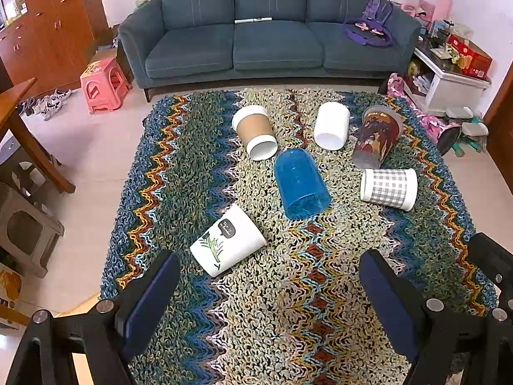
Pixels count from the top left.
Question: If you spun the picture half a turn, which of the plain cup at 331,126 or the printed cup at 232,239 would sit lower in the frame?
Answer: The plain cup.

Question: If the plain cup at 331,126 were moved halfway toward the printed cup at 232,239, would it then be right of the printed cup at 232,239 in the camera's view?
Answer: Yes.

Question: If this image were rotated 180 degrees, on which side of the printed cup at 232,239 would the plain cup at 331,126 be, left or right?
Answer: Left.

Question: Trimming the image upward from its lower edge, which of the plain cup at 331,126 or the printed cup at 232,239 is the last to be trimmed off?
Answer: The plain cup.

